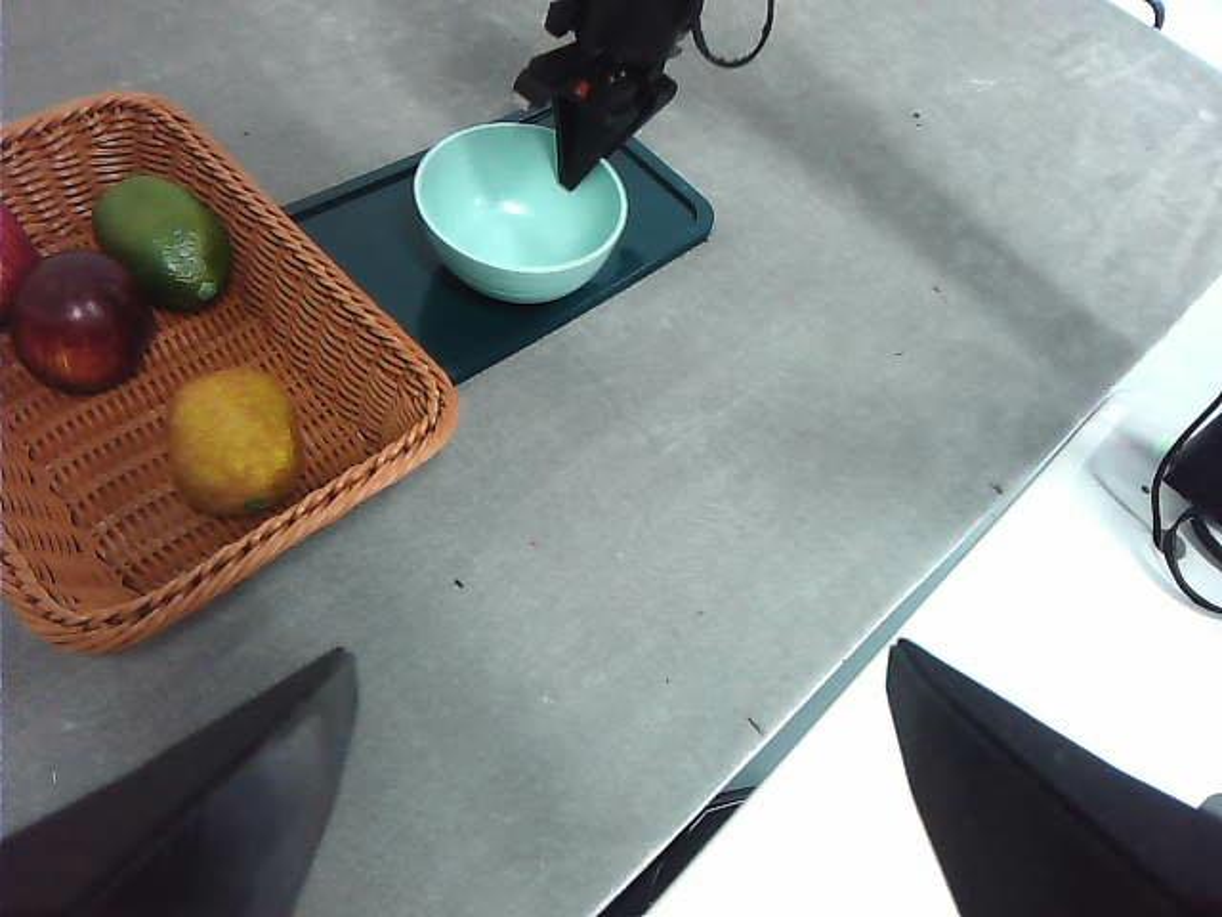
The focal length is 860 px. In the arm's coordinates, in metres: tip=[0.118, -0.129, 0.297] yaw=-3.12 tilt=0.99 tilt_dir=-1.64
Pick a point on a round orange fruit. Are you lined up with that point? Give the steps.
Round orange fruit: at (231, 440)
Spot straight below the gripper: below the picture
Offset right in the picture ~ -0.148 m
Offset up in the picture ~ 0.187 m
Picture right, in the arm's axes = (cos(yaw), sin(yaw)) = (cos(-3.12), sin(-3.12)) = (-1.000, -0.022)
Picture up, in the arm's axes = (-sin(yaw), cos(yaw)) = (0.022, -1.000)
Move = offset right * picture right + offset up * picture up = -0.148 * (-1.000, -0.022) + 0.187 * (0.022, -1.000) = (0.152, -0.184) m
Target = tip + move = (0.118, -0.129) + (0.152, -0.184) = (0.270, -0.313) m
Length of the move = sqrt(0.152**2 + (-0.184)**2) = 0.239 m
Lined up (within 0.02 m)? 0.239 >= 0.02, so no
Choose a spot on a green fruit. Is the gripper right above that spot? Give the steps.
Green fruit: at (163, 239)
Spot straight below the gripper: below the picture
Offset right in the picture ~ -0.204 m
Offset up in the picture ~ 0.296 m
Picture right, in the arm's axes = (cos(yaw), sin(yaw)) = (cos(-3.12), sin(-3.12)) = (-1.000, -0.022)
Picture up, in the arm's axes = (-sin(yaw), cos(yaw)) = (0.022, -1.000)
Move = offset right * picture right + offset up * picture up = -0.204 * (-1.000, -0.022) + 0.296 * (0.022, -1.000) = (0.211, -0.292) m
Target = tip + move = (0.118, -0.129) + (0.211, -0.292) = (0.329, -0.421) m
Length of the move = sqrt(0.211**2 + (-0.292)**2) = 0.360 m
Lined up (within 0.02 m)? 0.360 >= 0.02, so no
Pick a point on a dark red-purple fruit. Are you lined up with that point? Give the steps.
Dark red-purple fruit: at (79, 319)
Spot straight below the gripper: below the picture
Offset right in the picture ~ -0.225 m
Offset up in the picture ~ 0.240 m
Picture right, in the arm's axes = (cos(yaw), sin(yaw)) = (cos(-3.12), sin(-3.12)) = (-1.000, -0.022)
Picture up, in the arm's axes = (-sin(yaw), cos(yaw)) = (0.022, -1.000)
Move = offset right * picture right + offset up * picture up = -0.225 * (-1.000, -0.022) + 0.240 * (0.022, -1.000) = (0.230, -0.235) m
Target = tip + move = (0.118, -0.129) + (0.230, -0.235) = (0.348, -0.364) m
Length of the move = sqrt(0.230**2 + (-0.235)**2) = 0.329 m
Lined up (within 0.02 m)? 0.329 >= 0.02, so no
